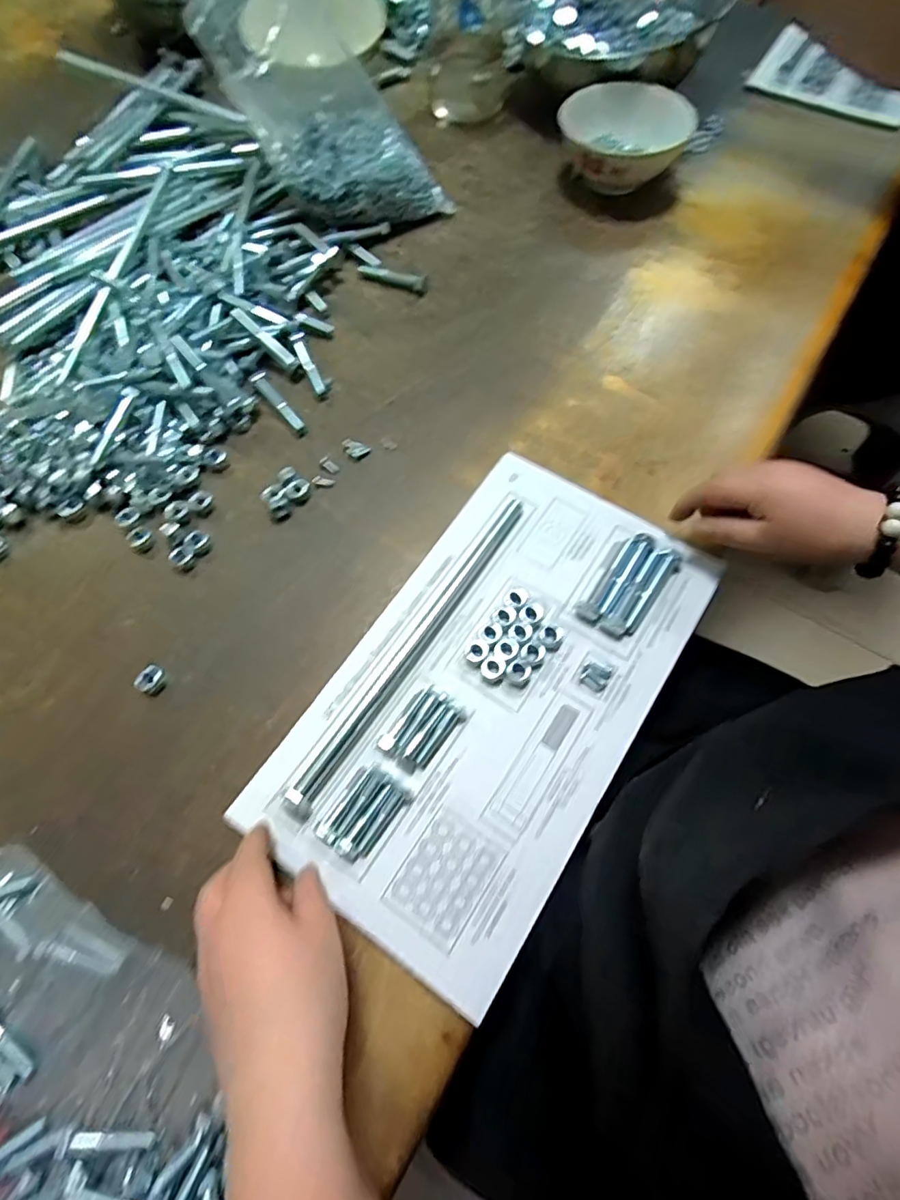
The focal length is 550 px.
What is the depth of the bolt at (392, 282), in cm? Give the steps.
Endpoints: (357, 267), (427, 288)
Physical span ~ 7.2 cm
Span in the image = sqrt((427 - 357)**2 + (288 - 267)**2) = 73 px
Depth = focal length * physical span / span in the image = 550 * 7.2 / 73 = 54.2 cm
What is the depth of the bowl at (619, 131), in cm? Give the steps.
Endpoints: (556, 120), (699, 120)
Physical span ~ 15.0 cm
Span in the image = 699 - 556 = 143 px
Depth = focal length * physical span / span in the image = 550 * 15.0 / 143 = 57.7 cm
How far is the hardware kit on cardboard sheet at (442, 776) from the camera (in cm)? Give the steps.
Endpoints: (656, 526), (347, 922)
Physical span ~ 33.8 cm
Span in the image = sqrt((656 - 347)**2 + (922 - 526)**2) = 502 px
Depth = focal length * physical span / span in the image = 550 * 33.8 / 502 = 37.0 cm
